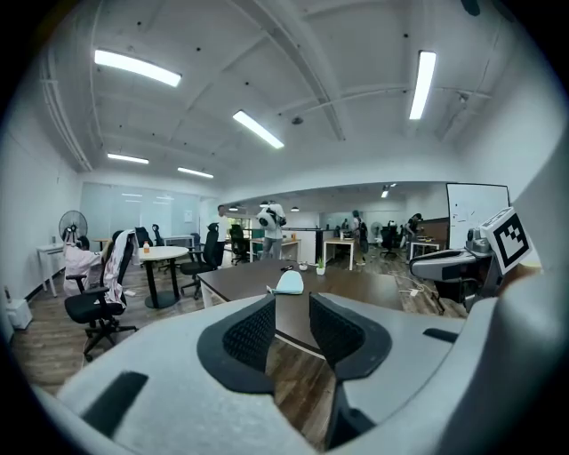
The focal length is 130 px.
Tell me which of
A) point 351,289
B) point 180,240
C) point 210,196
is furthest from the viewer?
point 210,196

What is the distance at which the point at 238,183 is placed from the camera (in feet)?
16.497

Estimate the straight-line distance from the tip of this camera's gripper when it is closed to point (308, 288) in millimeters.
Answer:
685

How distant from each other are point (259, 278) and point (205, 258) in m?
1.747

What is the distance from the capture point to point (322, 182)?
10.862ft

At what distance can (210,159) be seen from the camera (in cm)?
425.8

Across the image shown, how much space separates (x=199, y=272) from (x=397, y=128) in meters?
4.900

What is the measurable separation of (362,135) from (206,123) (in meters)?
3.918

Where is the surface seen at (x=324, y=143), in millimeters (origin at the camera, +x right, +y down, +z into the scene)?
(943, -2268, 3216)

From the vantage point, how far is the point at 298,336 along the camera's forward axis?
35.4 centimetres

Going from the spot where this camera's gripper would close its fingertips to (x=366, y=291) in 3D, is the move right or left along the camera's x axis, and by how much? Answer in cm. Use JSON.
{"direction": "right", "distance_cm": 40.5}

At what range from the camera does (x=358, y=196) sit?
558.8 cm

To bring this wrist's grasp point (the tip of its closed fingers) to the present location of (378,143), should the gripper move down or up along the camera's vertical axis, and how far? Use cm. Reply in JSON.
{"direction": "up", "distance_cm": 204.8}

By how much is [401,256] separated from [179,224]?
328.11 inches

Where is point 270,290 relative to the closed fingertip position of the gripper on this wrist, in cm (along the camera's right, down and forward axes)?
(-10.8, 27.5, 55.3)

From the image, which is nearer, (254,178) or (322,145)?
(322,145)

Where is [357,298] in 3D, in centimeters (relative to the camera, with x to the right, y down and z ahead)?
(33.4, 34.8, 57.7)

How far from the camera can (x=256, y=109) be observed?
2.337m

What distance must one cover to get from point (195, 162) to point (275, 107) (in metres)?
3.833

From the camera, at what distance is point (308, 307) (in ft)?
1.744

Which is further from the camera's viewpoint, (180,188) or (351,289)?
(180,188)

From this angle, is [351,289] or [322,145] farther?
[322,145]

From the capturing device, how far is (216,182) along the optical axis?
5301 millimetres

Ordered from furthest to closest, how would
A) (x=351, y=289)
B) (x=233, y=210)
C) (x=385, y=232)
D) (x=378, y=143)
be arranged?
(x=233, y=210), (x=385, y=232), (x=378, y=143), (x=351, y=289)

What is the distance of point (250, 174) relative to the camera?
15.308 feet

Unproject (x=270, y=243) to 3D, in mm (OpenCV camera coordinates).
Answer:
(-391, 336, 2719)

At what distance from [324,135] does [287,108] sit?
123.9cm
